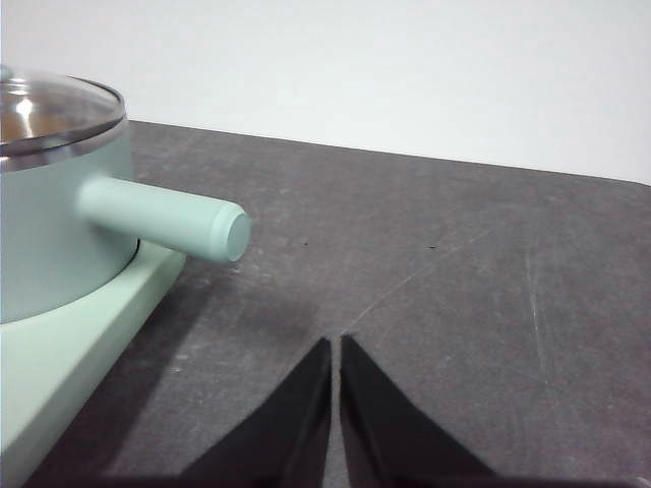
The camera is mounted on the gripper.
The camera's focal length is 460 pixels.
range offset the point at (620,108) behind the point at (344,247): 20.4 centimeters.
further back: the point at (314,132) or the point at (547,230): The point at (314,132).
distance from camera to the point at (406,123): 69.7 centimeters.
